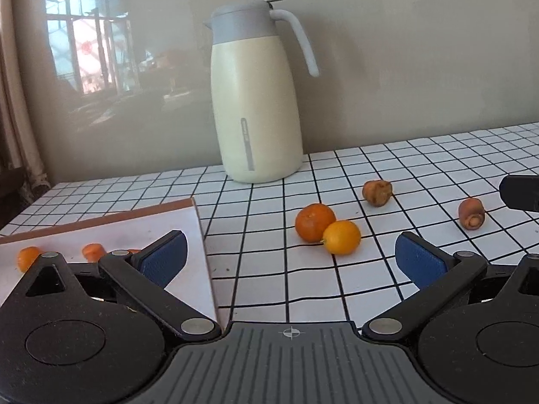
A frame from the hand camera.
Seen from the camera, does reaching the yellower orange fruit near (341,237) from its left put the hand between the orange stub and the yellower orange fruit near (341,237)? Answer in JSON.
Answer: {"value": "yes"}
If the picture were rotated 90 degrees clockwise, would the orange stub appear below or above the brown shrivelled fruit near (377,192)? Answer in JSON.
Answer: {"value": "above"}
